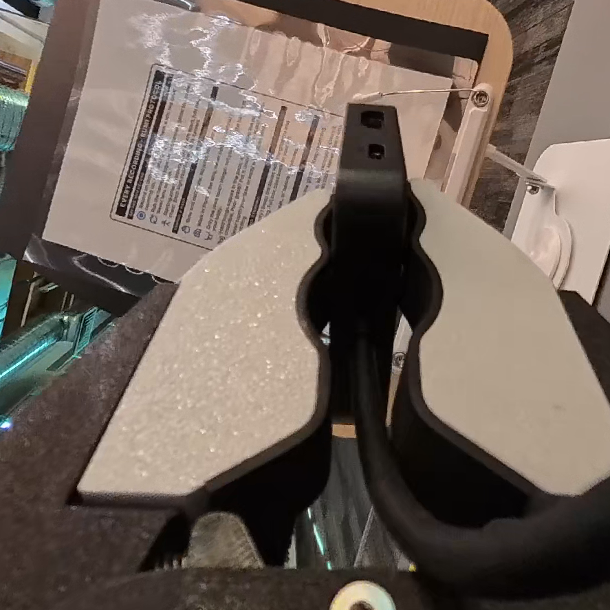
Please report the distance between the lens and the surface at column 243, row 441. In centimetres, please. 7.3 centimetres
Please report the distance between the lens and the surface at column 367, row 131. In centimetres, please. 11.2 centimetres
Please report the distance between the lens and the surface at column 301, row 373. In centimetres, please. 8.1 centimetres
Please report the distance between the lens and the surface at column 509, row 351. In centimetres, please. 8.1 centimetres
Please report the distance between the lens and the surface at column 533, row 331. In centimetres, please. 8.3 centimetres
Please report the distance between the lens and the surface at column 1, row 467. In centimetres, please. 7.4 centimetres
